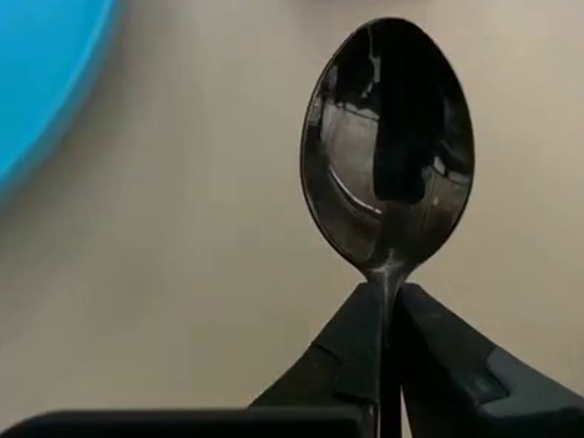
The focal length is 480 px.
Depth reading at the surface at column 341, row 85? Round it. 4 in
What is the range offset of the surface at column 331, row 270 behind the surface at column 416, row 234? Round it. 3 in
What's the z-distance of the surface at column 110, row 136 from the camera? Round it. 7 in
